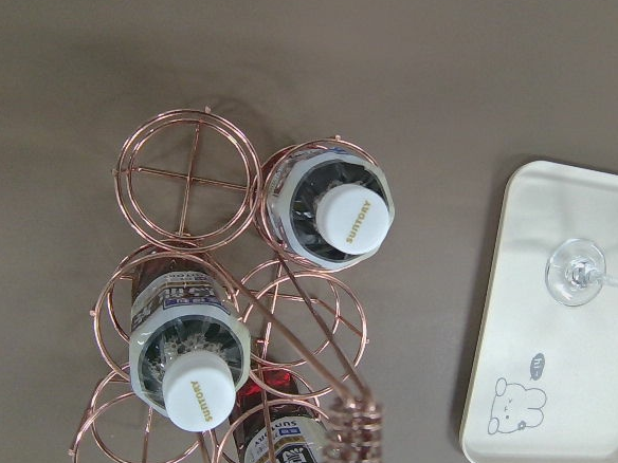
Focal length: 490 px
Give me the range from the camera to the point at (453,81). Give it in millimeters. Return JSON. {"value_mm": 450}
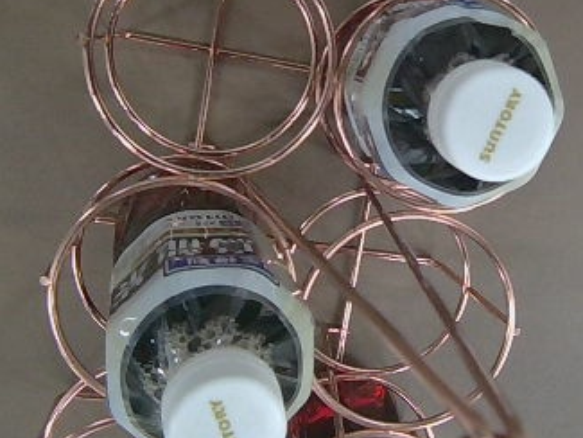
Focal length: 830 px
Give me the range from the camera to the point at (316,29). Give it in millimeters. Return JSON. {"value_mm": 404}
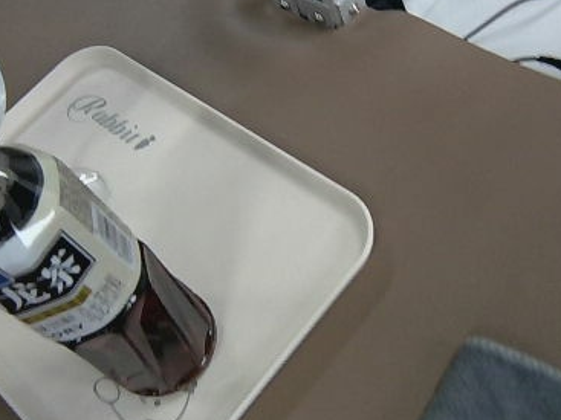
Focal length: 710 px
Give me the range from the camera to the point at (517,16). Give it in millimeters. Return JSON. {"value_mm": 587}
